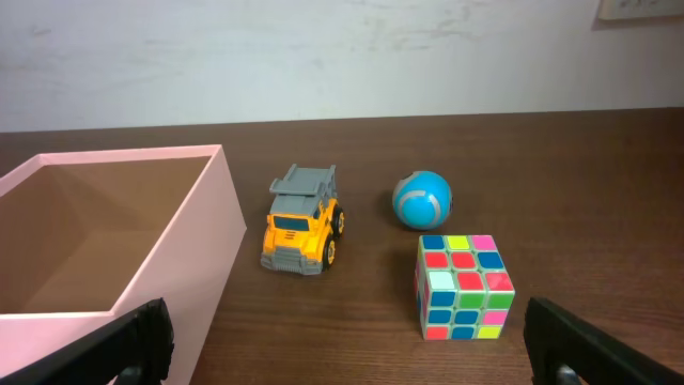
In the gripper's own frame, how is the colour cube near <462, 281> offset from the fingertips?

8.3cm right, 8.3cm down and 11.7cm forward.

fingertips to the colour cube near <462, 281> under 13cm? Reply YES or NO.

NO.

